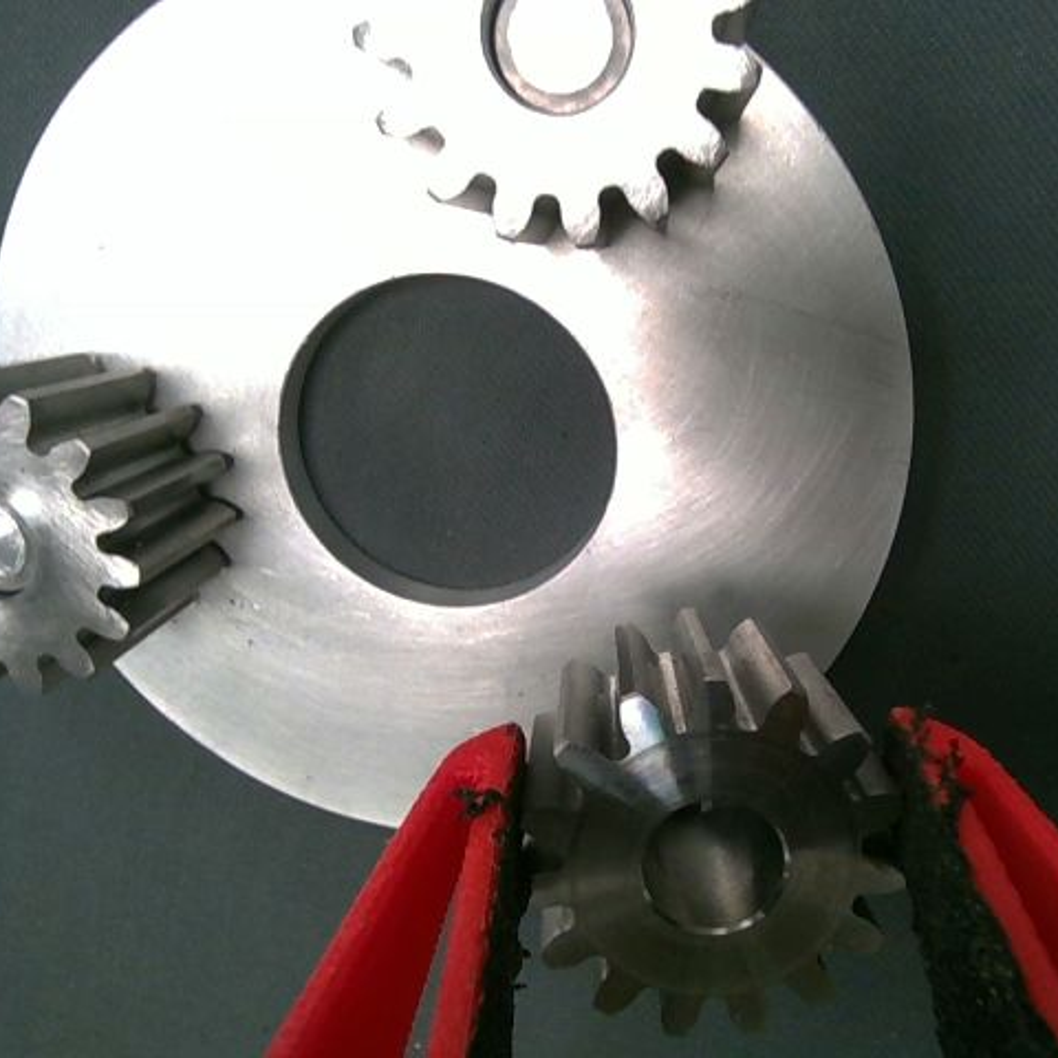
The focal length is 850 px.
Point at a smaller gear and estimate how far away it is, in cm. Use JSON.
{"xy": [67, 516], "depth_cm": 10.2}
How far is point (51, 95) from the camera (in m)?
0.120
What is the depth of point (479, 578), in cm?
13.9
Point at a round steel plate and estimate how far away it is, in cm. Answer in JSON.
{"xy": [214, 197], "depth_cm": 11.6}
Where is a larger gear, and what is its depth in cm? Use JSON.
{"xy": [587, 133], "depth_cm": 9.0}
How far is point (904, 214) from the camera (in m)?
0.124
